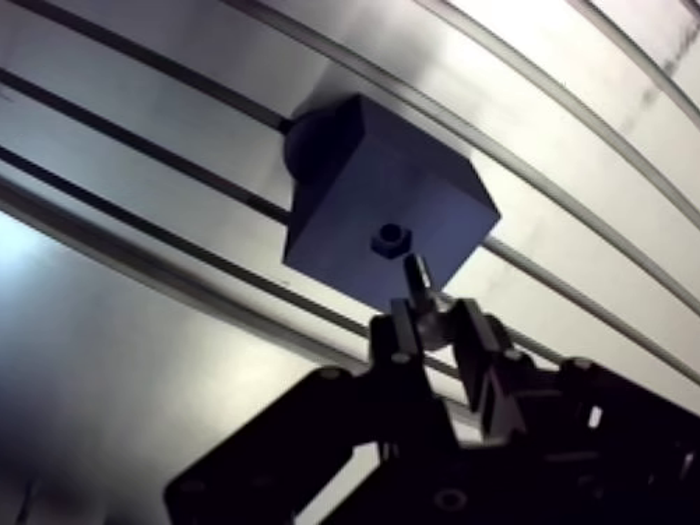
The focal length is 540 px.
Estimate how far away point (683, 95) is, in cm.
26.9
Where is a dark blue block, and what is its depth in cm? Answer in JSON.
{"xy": [382, 178], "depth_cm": 22.7}
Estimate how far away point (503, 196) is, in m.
0.307
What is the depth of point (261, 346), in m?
0.359
